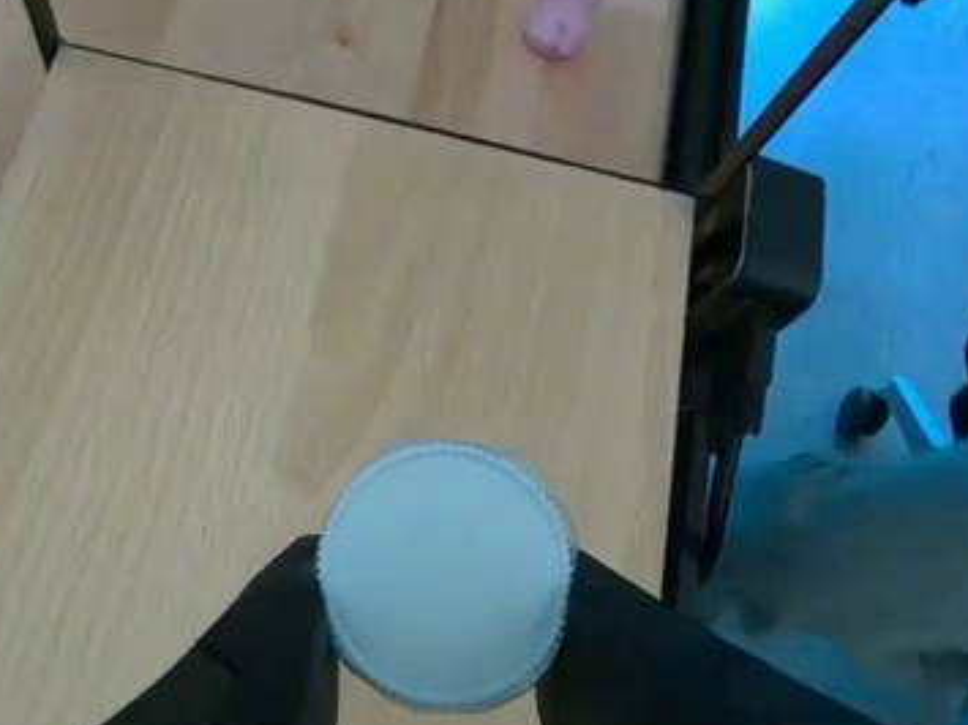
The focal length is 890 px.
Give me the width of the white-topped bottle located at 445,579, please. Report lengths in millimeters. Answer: Close to 26 mm.
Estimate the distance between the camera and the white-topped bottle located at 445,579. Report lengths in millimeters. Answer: Roughly 91 mm from the viewpoint.
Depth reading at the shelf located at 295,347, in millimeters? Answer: Estimated at 240 mm.
